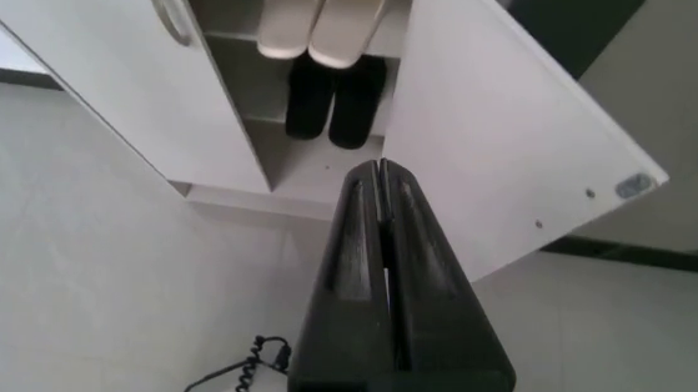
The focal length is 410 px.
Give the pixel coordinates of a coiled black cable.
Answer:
(246, 372)

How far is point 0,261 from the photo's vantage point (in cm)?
93.1

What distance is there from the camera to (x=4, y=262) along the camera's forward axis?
92.9 cm

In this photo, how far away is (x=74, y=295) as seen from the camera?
2.935ft

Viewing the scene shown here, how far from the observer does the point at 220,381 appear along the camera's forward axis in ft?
2.784

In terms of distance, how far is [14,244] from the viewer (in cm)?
94.3

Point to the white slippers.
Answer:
(321,10)

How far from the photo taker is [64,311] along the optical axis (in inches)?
34.92
